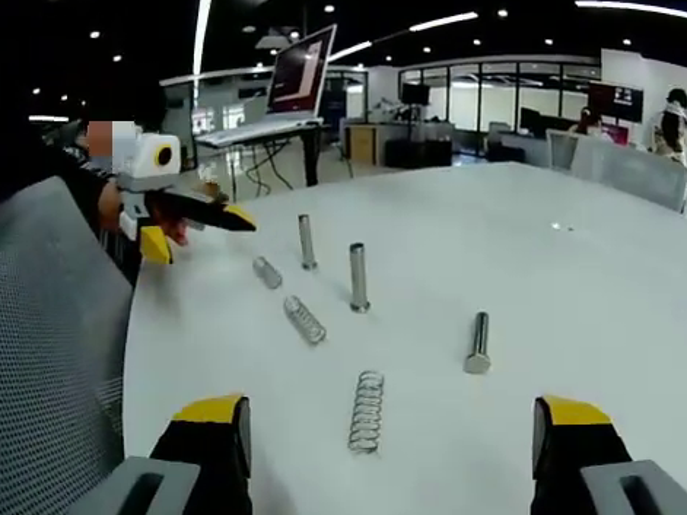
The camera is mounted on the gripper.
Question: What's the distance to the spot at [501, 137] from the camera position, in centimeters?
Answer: The depth is 368.8 cm.

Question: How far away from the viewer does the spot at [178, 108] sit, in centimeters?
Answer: About 460.7 cm.

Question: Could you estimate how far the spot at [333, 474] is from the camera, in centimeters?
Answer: I'd estimate 12.7 cm.

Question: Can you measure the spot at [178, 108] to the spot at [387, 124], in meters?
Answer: Estimated: 3.774 m.

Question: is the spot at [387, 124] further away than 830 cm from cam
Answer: no

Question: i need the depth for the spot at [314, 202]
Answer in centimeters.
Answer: I'd estimate 58.5 cm.

